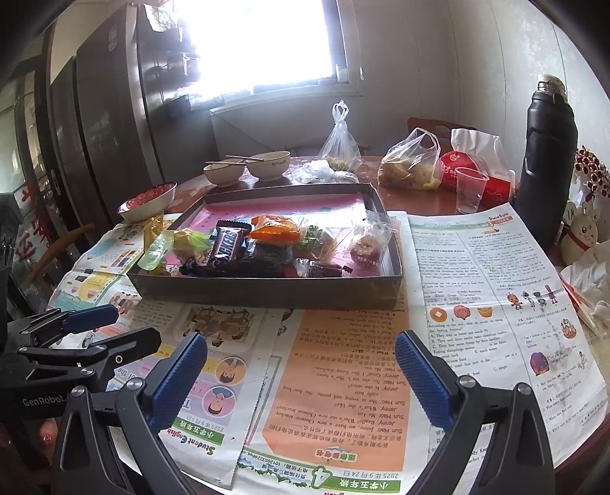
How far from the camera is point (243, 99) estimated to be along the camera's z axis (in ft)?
3.660

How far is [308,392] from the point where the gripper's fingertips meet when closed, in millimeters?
60

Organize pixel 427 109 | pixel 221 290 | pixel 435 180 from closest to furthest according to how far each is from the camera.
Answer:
pixel 221 290, pixel 435 180, pixel 427 109

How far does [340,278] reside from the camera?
0.185m

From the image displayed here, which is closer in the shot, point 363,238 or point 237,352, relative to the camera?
point 237,352

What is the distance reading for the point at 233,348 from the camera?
18.8cm

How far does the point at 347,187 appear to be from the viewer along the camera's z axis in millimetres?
359

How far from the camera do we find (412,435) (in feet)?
0.371

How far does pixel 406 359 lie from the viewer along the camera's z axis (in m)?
0.095

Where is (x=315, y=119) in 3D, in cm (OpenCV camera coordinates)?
(7.2, -85.1, 116.6)

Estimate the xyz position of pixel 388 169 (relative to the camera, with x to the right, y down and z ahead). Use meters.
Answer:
(0.178, -0.202, 0.433)

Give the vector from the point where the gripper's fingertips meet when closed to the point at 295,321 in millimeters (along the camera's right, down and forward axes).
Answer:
(-8, 13, 78)

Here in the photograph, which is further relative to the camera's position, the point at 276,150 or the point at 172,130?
the point at 276,150

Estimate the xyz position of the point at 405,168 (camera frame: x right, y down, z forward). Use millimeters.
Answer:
(210, -201, 417)

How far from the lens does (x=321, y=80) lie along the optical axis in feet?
3.402

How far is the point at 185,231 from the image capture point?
0.777ft

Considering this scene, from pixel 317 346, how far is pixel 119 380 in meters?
0.198

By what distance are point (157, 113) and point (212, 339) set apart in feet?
3.566

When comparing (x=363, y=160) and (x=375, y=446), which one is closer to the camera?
(x=375, y=446)

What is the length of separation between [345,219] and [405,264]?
111 millimetres

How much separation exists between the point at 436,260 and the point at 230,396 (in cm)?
26.0

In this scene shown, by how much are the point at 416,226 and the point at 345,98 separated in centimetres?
116.4

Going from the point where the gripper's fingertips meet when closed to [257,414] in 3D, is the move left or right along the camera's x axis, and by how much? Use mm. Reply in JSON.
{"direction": "left", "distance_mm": 33}

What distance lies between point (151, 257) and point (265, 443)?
0.228 metres

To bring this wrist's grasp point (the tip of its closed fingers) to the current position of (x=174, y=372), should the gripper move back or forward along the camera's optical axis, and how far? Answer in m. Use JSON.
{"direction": "back", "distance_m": 0.055}

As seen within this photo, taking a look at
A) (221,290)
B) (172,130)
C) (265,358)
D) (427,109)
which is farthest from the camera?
(427,109)

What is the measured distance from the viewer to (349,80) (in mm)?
983
